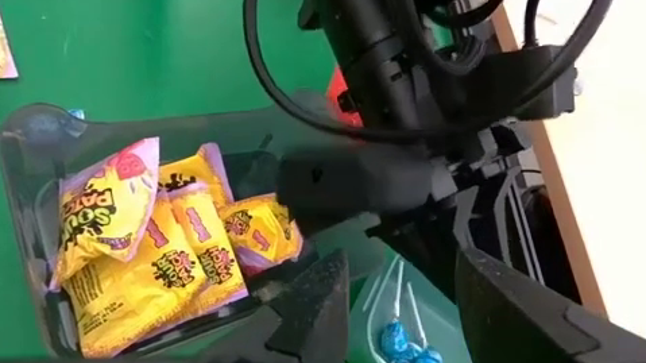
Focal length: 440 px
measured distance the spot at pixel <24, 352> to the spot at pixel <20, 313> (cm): 2.2
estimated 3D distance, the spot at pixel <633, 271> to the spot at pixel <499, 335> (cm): 57.8
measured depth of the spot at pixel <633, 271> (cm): 52.1
